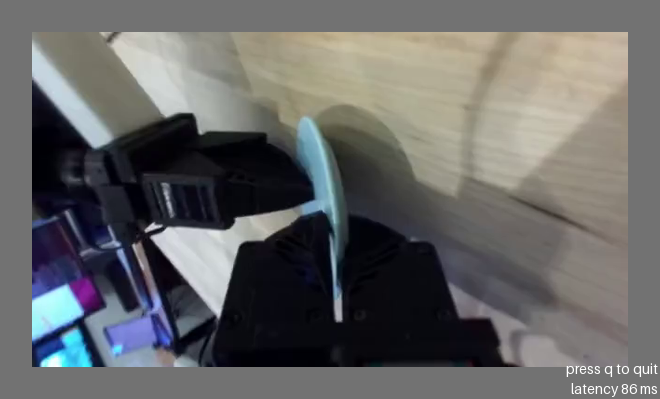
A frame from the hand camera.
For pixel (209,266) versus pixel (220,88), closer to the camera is pixel (220,88).
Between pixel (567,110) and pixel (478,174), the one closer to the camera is pixel (567,110).
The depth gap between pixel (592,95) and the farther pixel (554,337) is 4 cm.
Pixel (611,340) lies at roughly 15 cm from the camera.
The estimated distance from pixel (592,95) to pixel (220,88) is 28 cm.
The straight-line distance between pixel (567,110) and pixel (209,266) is 53 cm.
